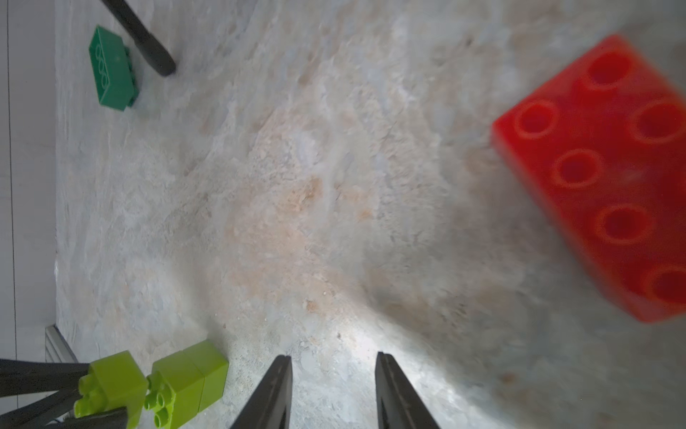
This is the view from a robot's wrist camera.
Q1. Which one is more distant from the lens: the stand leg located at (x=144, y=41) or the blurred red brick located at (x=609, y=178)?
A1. the stand leg

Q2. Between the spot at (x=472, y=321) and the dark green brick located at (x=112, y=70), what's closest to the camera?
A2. It's the spot at (x=472, y=321).

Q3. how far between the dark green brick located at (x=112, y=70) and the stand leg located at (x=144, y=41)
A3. About 8.7 cm.

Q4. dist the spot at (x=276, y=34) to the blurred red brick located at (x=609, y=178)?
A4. It's about 16.7 cm.

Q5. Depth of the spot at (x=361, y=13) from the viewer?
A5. 11.7 cm.

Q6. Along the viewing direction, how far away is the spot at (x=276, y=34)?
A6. 14.7 cm from the camera.

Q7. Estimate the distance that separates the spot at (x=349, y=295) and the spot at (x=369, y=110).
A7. approx 8.8 cm

